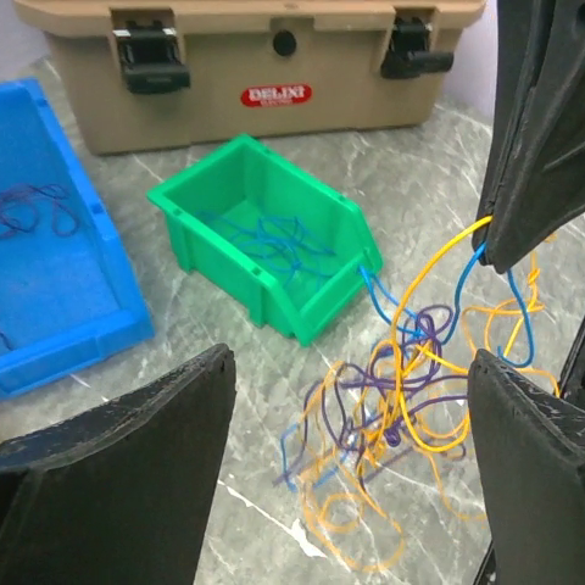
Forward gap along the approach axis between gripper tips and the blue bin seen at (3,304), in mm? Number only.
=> 189
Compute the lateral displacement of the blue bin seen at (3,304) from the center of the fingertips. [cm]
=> 30.8 to the left
